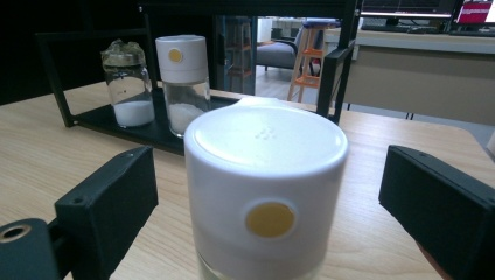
### The jar seen at (123,57) — depth?
0.337 m

### Before I go further, how long is the jar seen at (123,57)?
0.120 m

### How wide does the jar seen at (123,57) measure?
0.057 m

